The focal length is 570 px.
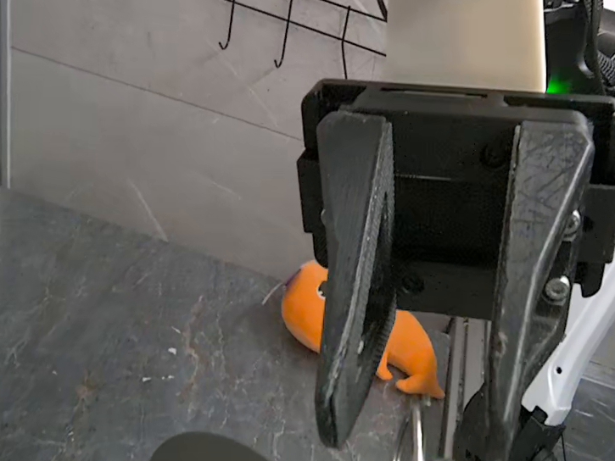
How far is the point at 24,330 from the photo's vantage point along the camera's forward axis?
707 millimetres

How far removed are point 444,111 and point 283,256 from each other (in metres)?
0.768

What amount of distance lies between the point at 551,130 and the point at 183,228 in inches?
33.35

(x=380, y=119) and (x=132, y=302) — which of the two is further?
(x=132, y=302)

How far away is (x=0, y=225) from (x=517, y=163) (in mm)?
844

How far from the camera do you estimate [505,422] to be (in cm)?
10.6

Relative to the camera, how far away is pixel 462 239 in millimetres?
179

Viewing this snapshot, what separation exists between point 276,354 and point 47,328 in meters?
0.249

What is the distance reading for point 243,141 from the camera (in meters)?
0.856

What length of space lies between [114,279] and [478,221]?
0.692 metres

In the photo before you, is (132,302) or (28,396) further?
(132,302)

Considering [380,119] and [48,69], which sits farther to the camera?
[48,69]

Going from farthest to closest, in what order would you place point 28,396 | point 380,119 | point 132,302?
1. point 132,302
2. point 28,396
3. point 380,119

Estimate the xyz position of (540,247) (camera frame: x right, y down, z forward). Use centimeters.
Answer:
(5.3, 0.4, 12.2)

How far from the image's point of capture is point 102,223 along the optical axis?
0.897 m

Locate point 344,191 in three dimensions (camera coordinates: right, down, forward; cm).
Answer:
(1.0, -1.0, 14.3)

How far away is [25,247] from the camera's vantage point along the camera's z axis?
827mm

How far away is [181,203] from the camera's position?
93.3 cm

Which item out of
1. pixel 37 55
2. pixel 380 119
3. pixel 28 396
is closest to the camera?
pixel 380 119

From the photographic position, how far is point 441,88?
6.73 inches

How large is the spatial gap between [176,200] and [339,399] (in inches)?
33.20

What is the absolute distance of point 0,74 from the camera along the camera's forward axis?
907 mm

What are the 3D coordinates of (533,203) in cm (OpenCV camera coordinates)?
(5.5, -0.6, 12.9)
